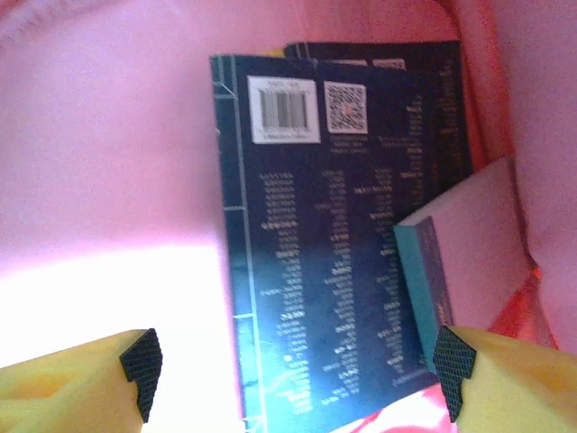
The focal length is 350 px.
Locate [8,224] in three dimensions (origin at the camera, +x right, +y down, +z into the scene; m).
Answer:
(-0.127, 0.003, 0.156)

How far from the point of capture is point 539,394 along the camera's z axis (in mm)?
59

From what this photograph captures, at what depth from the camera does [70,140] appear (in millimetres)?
170

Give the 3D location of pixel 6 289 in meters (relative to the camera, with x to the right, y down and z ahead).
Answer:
(-0.126, 0.032, 0.154)

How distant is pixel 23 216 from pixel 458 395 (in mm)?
184

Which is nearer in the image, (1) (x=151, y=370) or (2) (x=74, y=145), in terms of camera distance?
(1) (x=151, y=370)

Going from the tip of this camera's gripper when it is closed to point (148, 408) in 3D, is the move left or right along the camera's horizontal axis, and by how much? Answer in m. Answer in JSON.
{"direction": "left", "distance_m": 0.038}

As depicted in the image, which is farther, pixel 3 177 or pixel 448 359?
pixel 3 177

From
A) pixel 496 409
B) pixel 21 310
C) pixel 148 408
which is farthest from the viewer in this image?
pixel 21 310

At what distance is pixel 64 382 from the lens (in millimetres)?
68

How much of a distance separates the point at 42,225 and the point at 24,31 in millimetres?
94

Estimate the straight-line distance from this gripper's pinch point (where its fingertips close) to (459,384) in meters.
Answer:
0.04

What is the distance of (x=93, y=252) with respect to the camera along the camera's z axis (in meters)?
0.17

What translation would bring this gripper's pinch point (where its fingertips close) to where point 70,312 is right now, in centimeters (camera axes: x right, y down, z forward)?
(-10.6, 1.0, 7.0)

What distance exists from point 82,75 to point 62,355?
15.2cm

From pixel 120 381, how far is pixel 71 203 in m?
0.12

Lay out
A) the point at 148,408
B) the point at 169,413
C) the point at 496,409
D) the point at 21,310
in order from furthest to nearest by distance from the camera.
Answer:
the point at 169,413
the point at 21,310
the point at 148,408
the point at 496,409

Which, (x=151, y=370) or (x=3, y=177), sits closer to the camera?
(x=151, y=370)

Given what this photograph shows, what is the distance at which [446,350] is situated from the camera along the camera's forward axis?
0.290 feet

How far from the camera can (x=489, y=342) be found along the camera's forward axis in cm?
7.9

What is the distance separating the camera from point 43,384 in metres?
0.07

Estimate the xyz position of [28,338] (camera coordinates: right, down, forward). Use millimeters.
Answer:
(-118, 54, 155)

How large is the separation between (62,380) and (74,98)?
151 mm

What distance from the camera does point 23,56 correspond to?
0.541 feet

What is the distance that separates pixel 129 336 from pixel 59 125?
0.435 ft

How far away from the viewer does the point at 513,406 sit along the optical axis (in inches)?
2.47

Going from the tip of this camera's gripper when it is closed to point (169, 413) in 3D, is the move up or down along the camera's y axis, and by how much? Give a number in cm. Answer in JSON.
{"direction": "down", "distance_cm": 6.8}
